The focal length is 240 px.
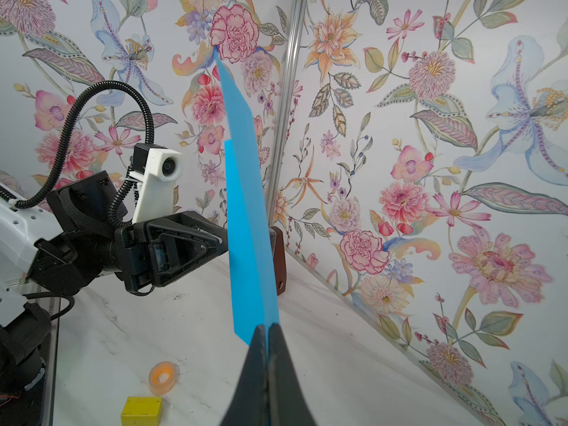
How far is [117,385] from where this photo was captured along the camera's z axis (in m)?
0.451

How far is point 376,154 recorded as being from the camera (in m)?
0.691

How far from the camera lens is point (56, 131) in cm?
53.7

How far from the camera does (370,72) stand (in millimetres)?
667

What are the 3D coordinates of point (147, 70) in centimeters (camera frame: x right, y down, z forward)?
(-37.0, -36.3, 60.3)

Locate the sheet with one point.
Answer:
[246,240]

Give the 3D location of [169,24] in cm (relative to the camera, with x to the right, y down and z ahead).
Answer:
(-30.7, -47.2, 59.2)

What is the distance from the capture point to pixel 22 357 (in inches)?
14.31

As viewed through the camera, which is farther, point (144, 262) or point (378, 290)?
point (378, 290)

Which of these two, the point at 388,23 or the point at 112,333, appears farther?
the point at 388,23

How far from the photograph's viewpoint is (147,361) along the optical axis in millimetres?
500

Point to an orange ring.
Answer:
(163, 376)

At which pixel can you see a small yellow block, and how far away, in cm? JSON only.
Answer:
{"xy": [140, 411], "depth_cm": 40.2}

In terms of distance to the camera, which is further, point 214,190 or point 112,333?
point 214,190

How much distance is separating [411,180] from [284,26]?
2.089ft

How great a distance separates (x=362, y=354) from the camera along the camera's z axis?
0.627 m

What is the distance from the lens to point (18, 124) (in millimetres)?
492

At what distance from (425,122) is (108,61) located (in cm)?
79.1

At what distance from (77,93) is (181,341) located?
616 millimetres

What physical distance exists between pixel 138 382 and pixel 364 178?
718mm
